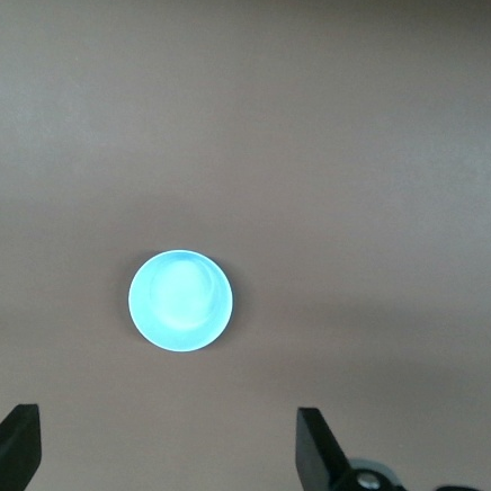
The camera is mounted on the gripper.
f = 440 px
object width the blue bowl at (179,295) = 123 mm
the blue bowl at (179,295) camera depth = 542 mm
